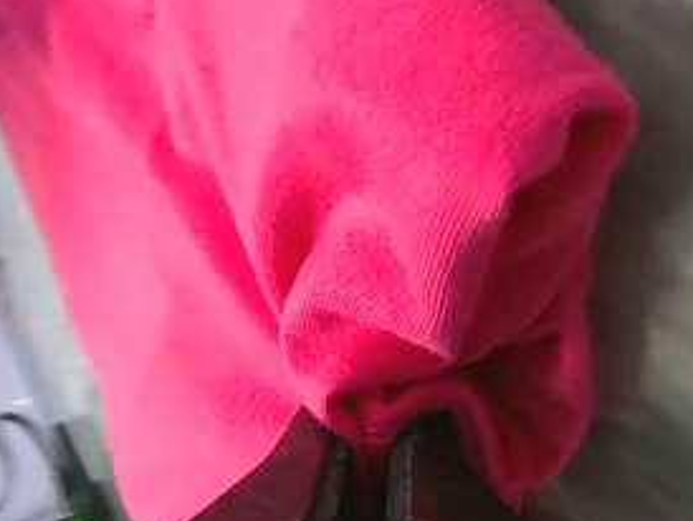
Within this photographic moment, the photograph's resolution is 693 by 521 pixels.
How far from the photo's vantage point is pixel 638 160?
10.6 centimetres

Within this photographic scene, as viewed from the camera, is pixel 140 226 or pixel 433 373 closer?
pixel 433 373

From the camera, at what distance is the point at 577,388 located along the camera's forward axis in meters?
0.116

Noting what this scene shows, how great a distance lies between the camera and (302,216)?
0.126 meters

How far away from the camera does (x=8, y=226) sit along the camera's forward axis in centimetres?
62.5

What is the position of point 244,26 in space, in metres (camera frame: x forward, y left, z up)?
(0.133, 0.013, 0.031)

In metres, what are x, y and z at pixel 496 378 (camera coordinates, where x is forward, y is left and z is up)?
(0.120, -0.018, -0.014)

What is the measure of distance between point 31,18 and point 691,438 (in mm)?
165

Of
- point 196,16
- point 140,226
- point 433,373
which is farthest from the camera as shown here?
point 140,226

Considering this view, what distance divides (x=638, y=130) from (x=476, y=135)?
21 millimetres

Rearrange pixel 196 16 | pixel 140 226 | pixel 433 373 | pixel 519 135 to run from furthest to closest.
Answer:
1. pixel 140 226
2. pixel 196 16
3. pixel 433 373
4. pixel 519 135

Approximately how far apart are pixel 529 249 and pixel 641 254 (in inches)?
0.60

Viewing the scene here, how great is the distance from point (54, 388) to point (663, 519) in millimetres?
611

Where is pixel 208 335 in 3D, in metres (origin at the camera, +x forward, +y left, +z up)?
(0.169, 0.023, -0.013)

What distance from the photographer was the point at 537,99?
0.301 ft

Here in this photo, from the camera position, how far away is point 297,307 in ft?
0.396

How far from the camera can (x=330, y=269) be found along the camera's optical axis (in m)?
0.116

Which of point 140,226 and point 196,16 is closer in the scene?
point 196,16

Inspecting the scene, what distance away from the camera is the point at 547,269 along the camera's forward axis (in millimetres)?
106

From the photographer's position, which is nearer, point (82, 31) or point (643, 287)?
point (643, 287)

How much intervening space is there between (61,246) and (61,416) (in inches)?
19.01

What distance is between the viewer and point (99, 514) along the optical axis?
627mm
